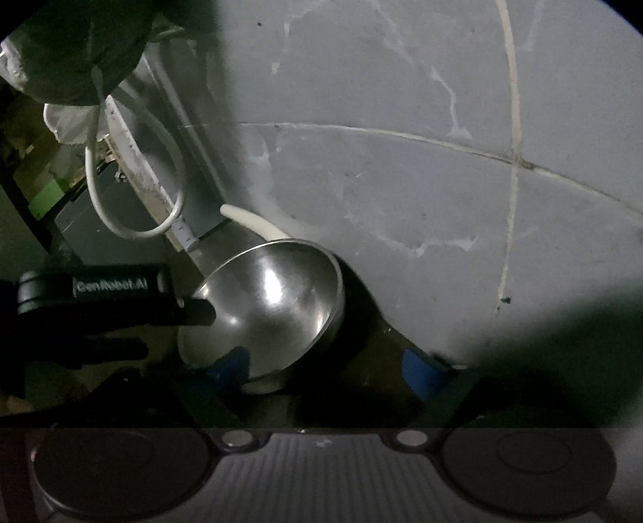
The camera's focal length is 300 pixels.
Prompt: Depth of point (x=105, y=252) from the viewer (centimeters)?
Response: about 78.8 cm

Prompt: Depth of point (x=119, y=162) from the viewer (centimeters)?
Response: about 47.8 cm

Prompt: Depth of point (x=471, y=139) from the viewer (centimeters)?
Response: about 6.4 cm

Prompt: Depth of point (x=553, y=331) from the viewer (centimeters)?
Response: about 7.4 cm

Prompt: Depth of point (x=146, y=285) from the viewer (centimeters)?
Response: about 11.2 cm

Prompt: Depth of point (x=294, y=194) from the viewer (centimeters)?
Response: about 19.9 cm

